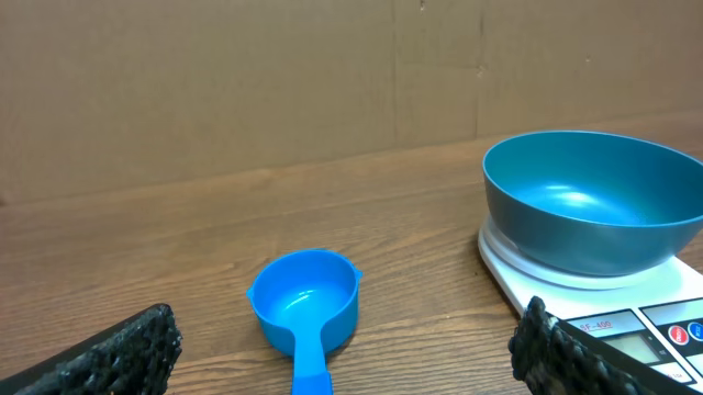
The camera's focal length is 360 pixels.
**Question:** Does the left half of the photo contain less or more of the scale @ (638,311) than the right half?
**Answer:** Less.

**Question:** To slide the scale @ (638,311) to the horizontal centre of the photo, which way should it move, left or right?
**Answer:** Left.

